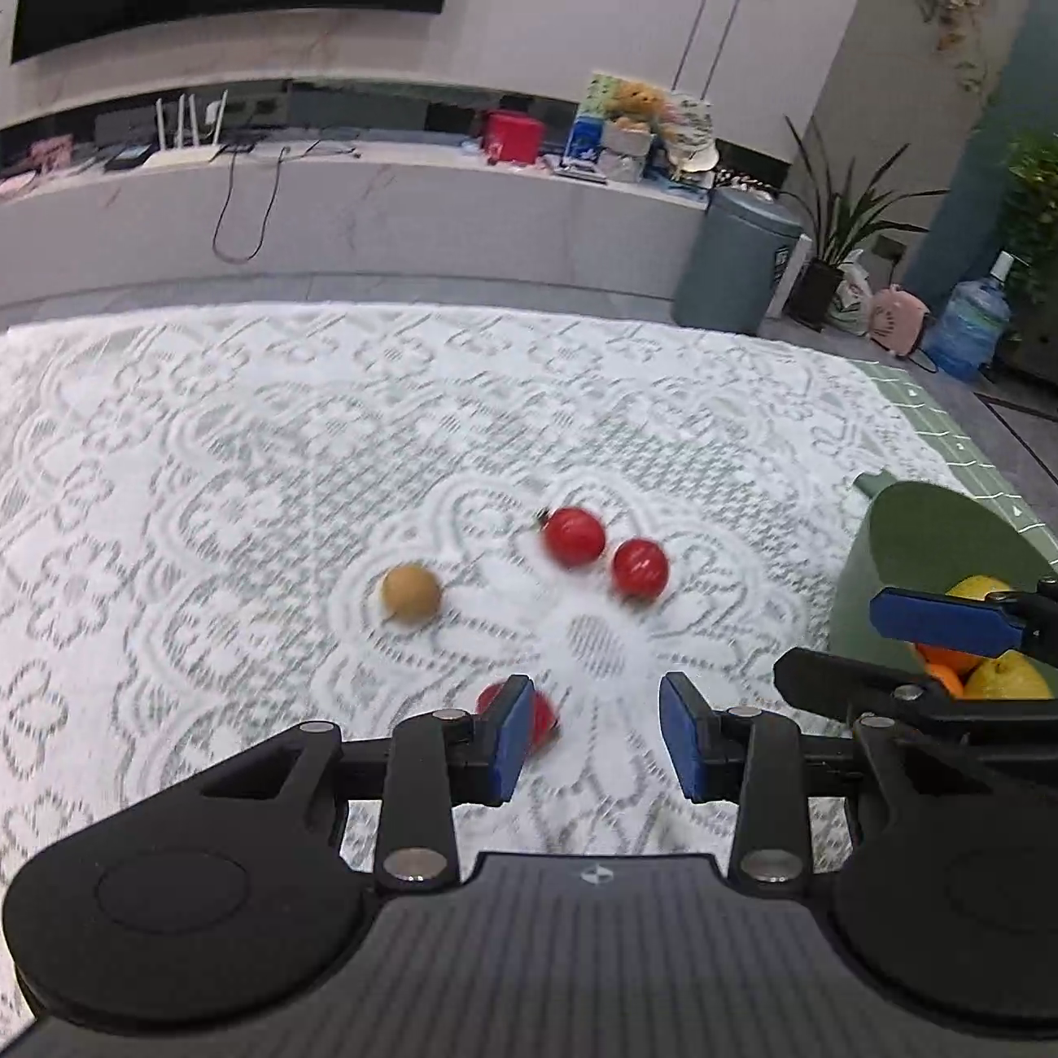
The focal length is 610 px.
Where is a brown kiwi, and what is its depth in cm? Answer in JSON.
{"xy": [412, 592], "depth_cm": 26.4}
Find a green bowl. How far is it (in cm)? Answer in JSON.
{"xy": [931, 534], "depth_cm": 35.0}
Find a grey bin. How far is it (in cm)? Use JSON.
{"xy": [736, 261], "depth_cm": 141.0}
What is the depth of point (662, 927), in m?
0.05
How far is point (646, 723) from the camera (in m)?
0.27
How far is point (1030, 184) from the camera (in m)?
1.70
